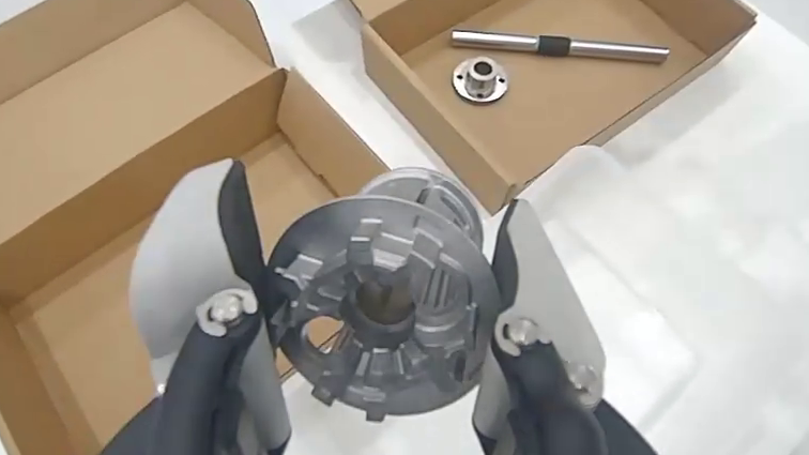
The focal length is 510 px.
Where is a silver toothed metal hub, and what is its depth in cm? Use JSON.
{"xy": [384, 306], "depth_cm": 12.1}
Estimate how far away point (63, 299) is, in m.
0.45
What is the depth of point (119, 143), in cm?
50.0
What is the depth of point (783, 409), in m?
0.37
